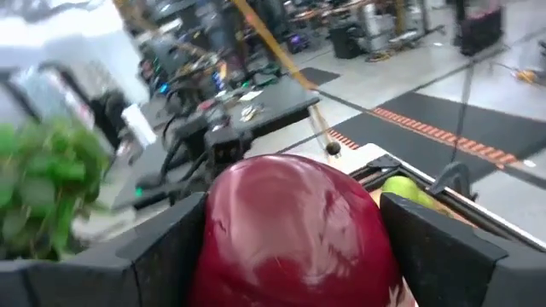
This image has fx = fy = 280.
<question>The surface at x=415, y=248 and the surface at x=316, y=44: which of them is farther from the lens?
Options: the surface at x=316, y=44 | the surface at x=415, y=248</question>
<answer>the surface at x=316, y=44</answer>
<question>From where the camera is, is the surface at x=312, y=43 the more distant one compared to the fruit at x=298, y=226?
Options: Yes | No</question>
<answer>Yes</answer>
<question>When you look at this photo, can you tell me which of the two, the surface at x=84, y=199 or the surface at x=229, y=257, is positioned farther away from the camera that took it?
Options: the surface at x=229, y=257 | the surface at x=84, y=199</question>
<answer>the surface at x=84, y=199</answer>
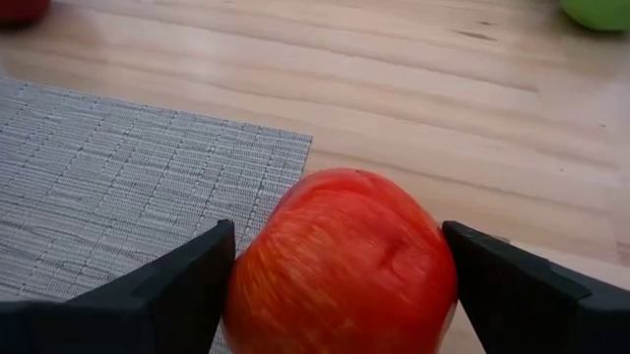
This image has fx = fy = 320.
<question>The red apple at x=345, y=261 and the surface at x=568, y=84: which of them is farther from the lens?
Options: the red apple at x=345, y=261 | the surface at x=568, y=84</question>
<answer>the surface at x=568, y=84</answer>
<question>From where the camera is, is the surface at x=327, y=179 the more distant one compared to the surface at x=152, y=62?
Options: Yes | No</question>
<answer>No</answer>
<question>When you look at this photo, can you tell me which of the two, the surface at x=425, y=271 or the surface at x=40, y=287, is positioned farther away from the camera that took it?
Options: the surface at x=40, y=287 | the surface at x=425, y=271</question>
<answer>the surface at x=40, y=287</answer>
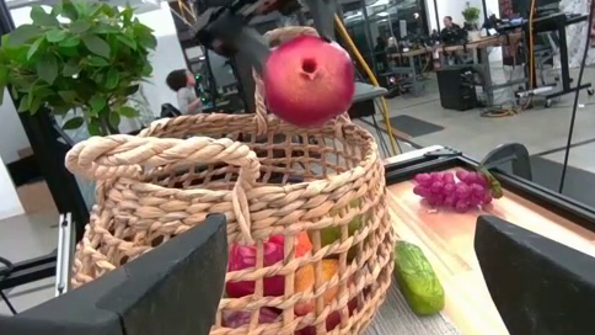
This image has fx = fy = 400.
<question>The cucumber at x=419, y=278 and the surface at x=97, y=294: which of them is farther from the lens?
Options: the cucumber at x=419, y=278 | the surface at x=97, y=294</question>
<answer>the cucumber at x=419, y=278</answer>
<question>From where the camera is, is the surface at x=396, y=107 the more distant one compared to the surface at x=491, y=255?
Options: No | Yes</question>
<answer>Yes</answer>
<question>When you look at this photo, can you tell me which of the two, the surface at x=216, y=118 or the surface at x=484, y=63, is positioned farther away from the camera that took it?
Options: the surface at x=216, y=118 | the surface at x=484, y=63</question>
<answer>the surface at x=484, y=63</answer>
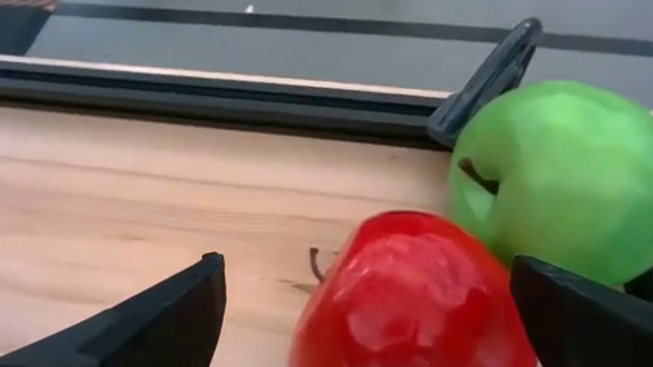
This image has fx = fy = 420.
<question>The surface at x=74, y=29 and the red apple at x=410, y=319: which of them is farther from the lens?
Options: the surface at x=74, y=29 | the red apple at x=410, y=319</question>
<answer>the surface at x=74, y=29</answer>
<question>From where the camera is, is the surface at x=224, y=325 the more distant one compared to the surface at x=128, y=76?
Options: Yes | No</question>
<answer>No</answer>
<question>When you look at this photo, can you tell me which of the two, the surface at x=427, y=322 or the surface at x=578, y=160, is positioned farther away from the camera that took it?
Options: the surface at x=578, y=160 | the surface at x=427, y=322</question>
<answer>the surface at x=578, y=160</answer>
